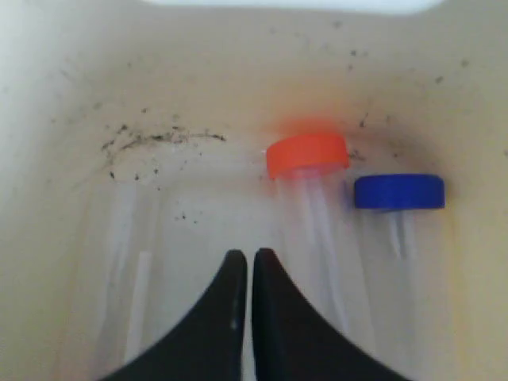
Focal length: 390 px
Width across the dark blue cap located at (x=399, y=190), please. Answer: 0.6 inches
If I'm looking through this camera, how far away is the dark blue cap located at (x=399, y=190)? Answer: 6.2 inches
